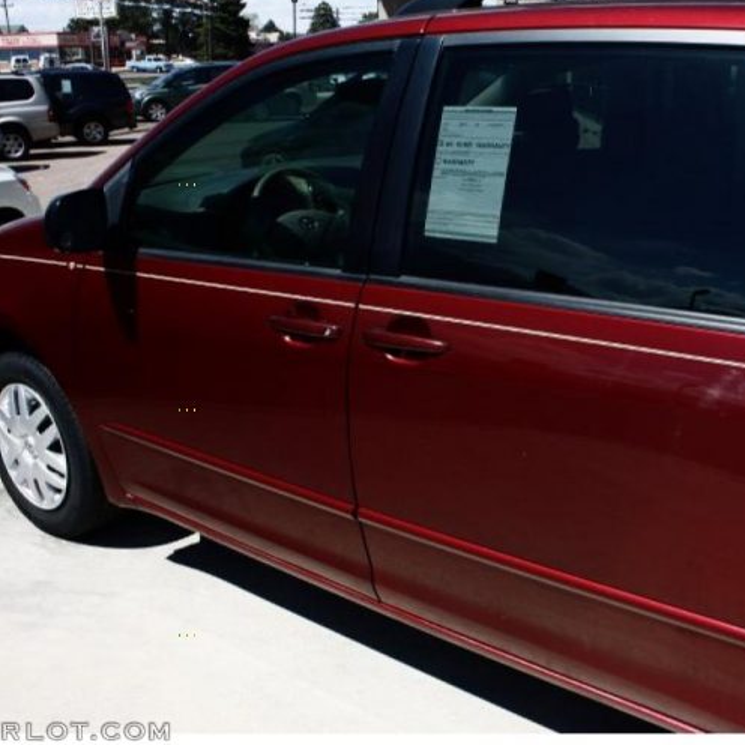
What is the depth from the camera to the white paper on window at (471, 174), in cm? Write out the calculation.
Opposite edges: (479, 105), (459, 241)
Real span parallel to the image plane ≈ 32.8 cm
Span in the image = √((479 - 459)² + (241 - 105)²) = 137 px
Focal length ≈ 930 px
Distance = focal length · real span / span in the image = 930 · 32.8 / 137 = 222.7 cm
